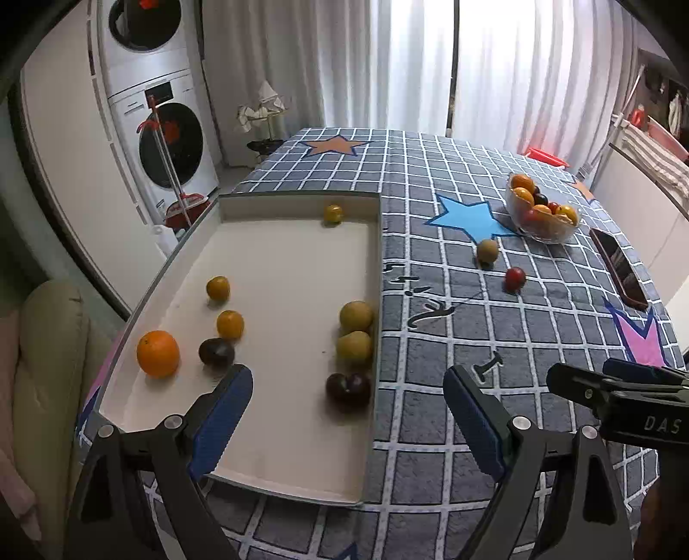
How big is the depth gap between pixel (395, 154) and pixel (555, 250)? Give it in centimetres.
18.1 centimetres
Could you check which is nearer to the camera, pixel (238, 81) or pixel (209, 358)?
pixel (209, 358)
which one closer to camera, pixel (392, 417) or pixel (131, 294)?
pixel (392, 417)
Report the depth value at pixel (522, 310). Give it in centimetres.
21.3 centimetres
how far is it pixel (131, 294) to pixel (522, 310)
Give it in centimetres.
108.9 centimetres
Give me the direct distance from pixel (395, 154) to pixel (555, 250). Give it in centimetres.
33.2 centimetres
